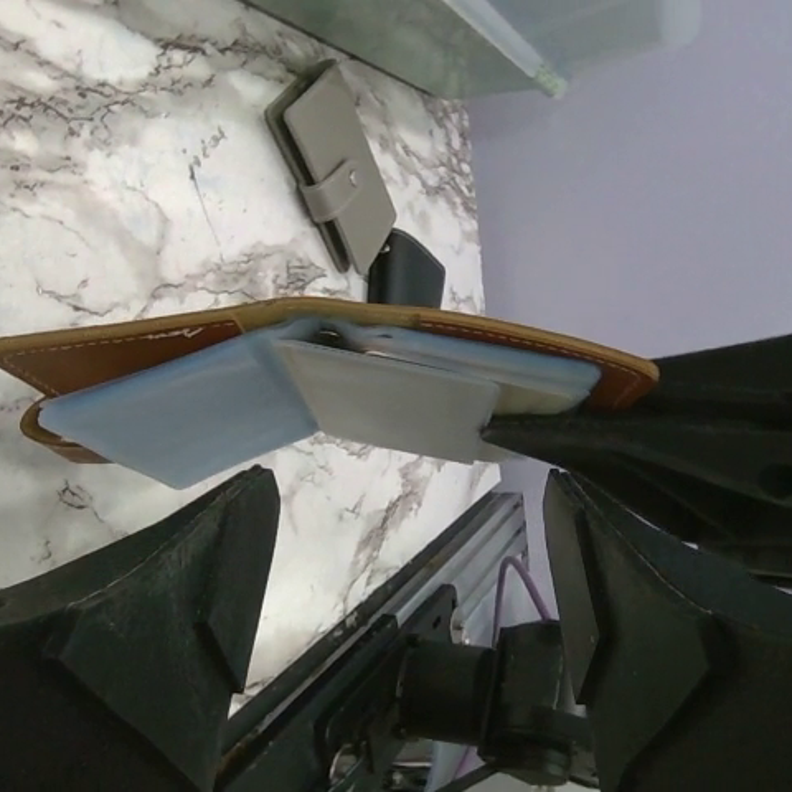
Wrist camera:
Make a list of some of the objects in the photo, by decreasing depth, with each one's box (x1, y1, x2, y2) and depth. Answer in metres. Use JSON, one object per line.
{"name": "black leather wallet", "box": [368, 229, 446, 309], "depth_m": 0.443}
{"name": "clear plastic container", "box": [244, 0, 701, 99], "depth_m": 0.409}
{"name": "gray card wallet", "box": [266, 61, 396, 276], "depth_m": 0.353}

